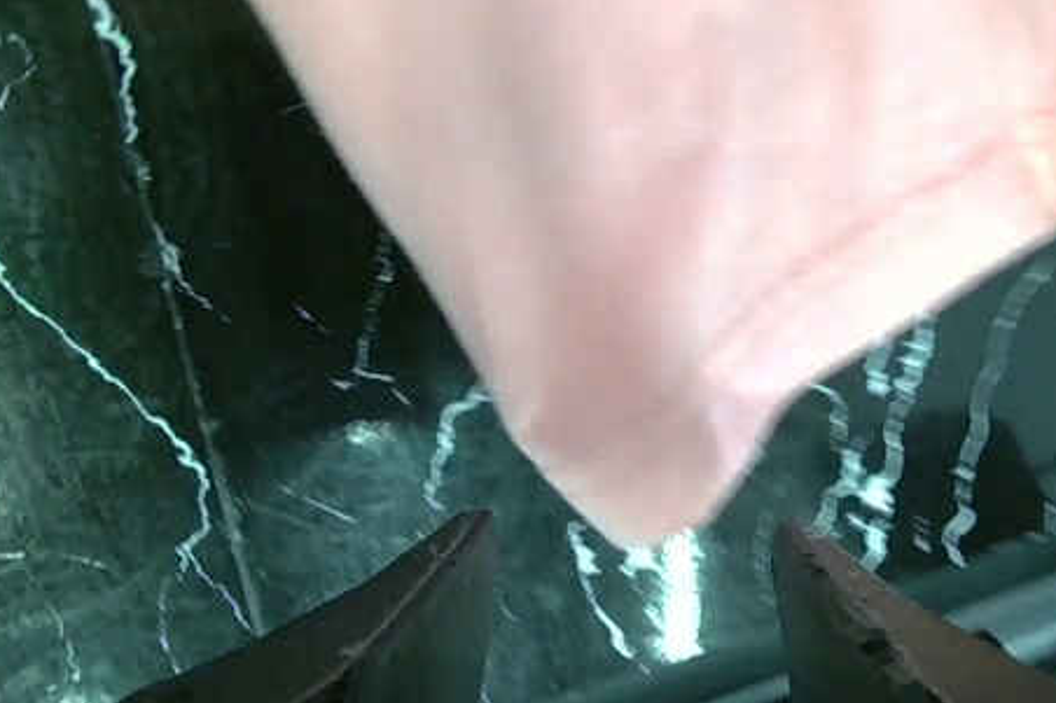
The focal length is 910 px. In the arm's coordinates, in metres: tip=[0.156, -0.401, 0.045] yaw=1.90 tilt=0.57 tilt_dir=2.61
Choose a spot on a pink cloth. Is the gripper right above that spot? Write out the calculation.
Pink cloth: at (685, 124)
Going straight down, the gripper lands at: (567, 462)
Offset right in the image ≈ 0.025 m
Offset up in the image ≈ 0.059 m
Image right, in the arm's axes = (cos(yaw), sin(yaw)) = (cos(1.90), sin(1.90)) = (-0.323, 0.946)
Image up, in the arm's axes = (-sin(yaw), cos(yaw)) = (-0.946, -0.323)
Move = offset right * image right + offset up * image up = 0.025 * (-0.323, 0.946) + 0.059 * (-0.946, -0.323) = (-0.064, 0.005) m
Target = tip + move = (0.156, -0.401) + (-0.064, 0.005) = (0.092, -0.396) m
Length of the move = sqrt((-0.064)^2 + 0.005^2) = 0.064 m
Lined up (within 0.02 m)? 0.064 >= 0.02, so no
